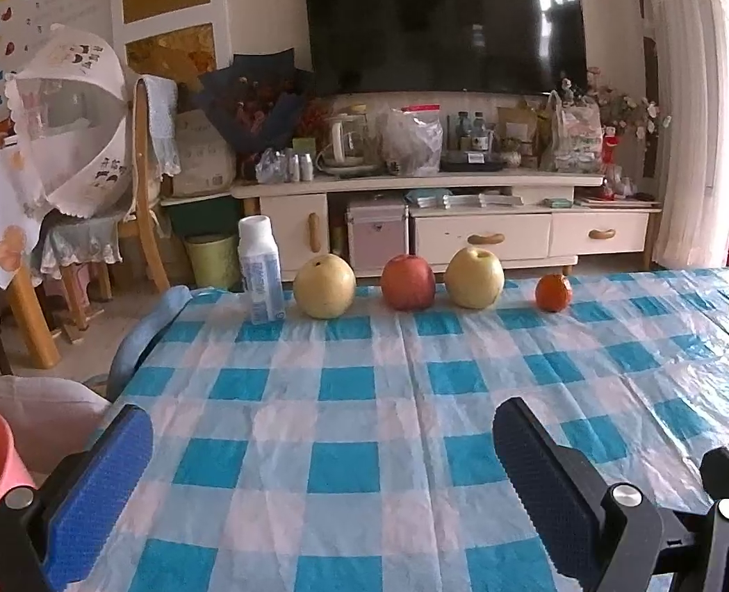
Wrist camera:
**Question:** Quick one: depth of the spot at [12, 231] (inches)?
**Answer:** Estimated at 38.7 inches.

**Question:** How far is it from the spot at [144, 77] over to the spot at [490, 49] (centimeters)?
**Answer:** About 133.5 centimeters apart.

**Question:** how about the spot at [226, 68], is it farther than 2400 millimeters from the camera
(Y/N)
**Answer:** N

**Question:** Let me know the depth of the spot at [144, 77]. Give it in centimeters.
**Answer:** It's roughly 111.3 centimeters from the lens.

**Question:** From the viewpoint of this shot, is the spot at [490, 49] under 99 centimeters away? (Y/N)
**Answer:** N

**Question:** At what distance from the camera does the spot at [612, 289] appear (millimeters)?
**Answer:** About 585 millimeters from the camera.

